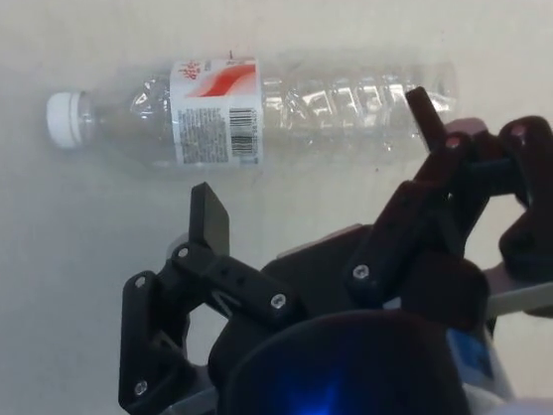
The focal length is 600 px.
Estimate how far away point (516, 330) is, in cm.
48.6
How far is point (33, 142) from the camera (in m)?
0.393
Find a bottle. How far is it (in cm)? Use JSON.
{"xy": [255, 111], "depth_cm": 31.7}
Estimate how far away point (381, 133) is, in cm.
32.9
